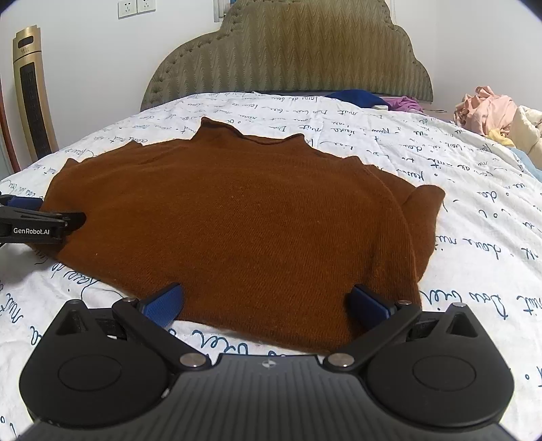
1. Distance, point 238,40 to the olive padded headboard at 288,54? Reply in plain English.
Looks like 269 mm.
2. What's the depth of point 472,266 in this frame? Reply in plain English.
The camera is 157 mm from point 472,266.
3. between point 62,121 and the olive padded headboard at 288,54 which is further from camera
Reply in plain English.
The olive padded headboard at 288,54 is deeper.
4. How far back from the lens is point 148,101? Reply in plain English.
Roughly 936 mm from the viewpoint.
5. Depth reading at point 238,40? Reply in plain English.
Around 931 mm.
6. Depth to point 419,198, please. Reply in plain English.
The camera is 207 mm from point 419,198.
